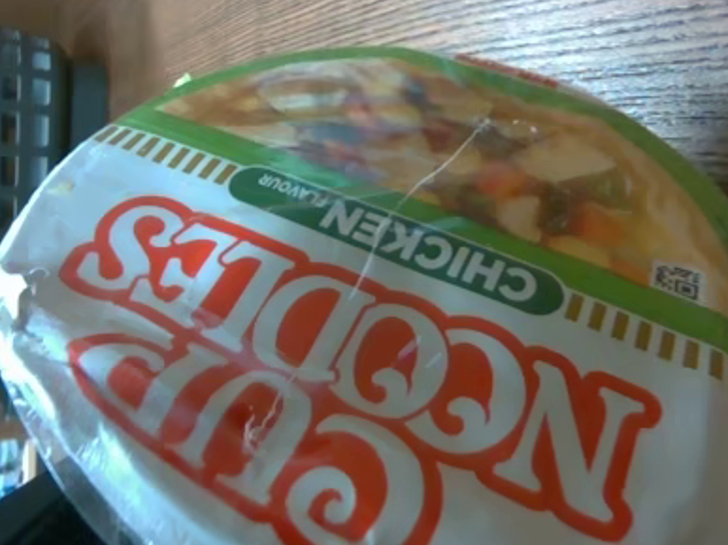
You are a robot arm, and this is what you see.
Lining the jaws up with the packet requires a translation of 0.1 cm to the left and 3.1 cm up.
